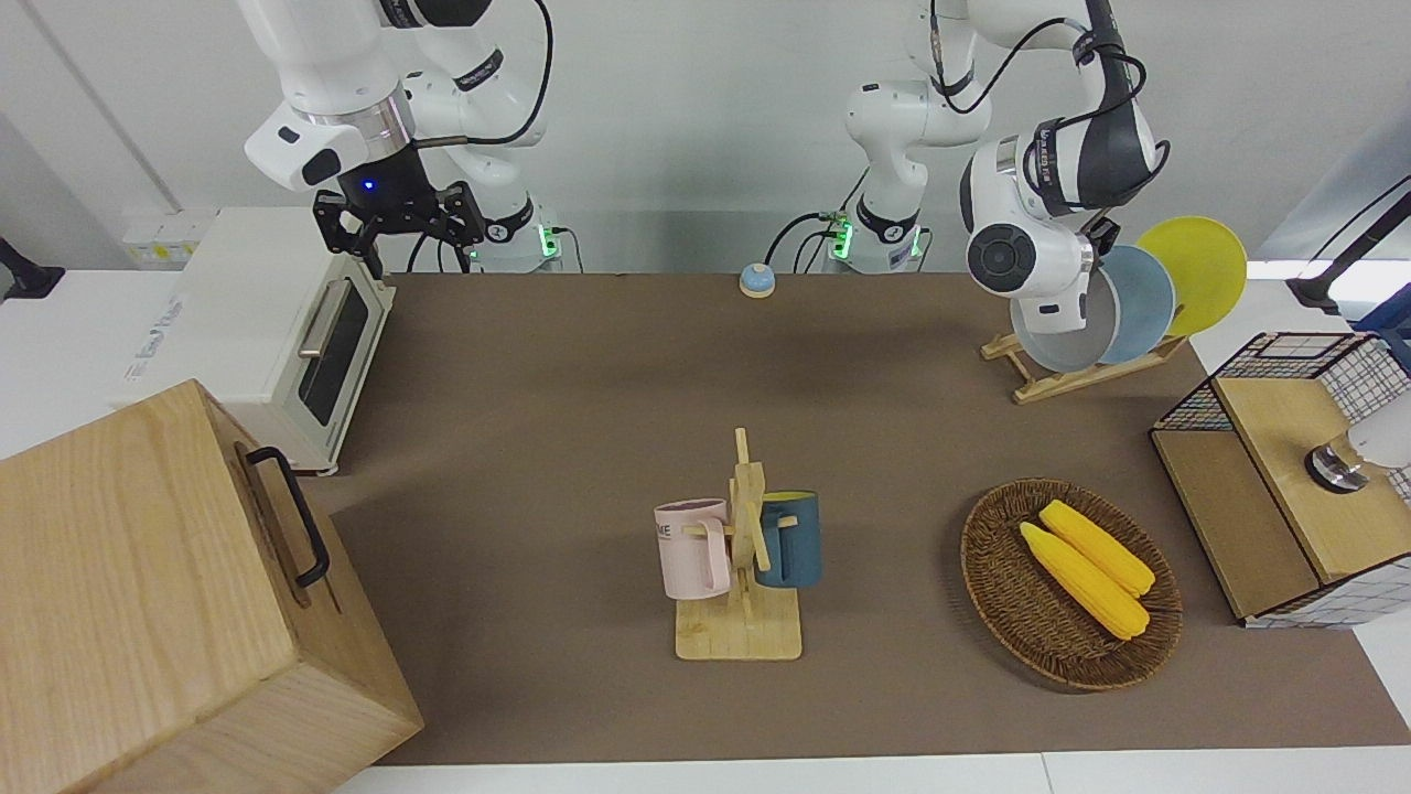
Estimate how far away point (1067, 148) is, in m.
0.674
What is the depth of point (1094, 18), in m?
0.692
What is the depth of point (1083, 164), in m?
0.665
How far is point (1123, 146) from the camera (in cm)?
64.5
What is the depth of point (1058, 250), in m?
0.712
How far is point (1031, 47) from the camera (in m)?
0.782
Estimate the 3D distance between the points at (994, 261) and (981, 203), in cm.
7.1
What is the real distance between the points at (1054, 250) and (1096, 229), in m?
0.222
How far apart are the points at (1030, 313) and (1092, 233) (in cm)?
14.9
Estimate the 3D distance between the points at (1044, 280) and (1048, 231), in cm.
5.3
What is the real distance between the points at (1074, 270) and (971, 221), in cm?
13.0
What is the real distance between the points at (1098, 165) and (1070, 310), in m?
0.195
